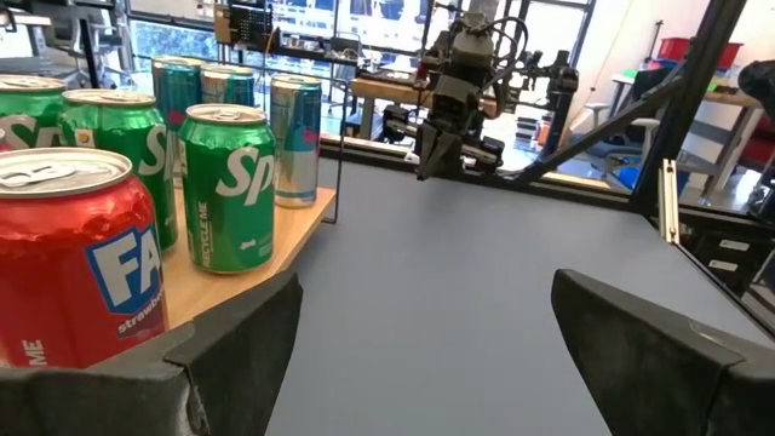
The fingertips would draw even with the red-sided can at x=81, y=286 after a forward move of 5 centimeters.
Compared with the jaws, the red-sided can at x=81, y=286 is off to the left.
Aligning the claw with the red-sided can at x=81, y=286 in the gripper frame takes 14 centimeters left and 3 centimeters down.
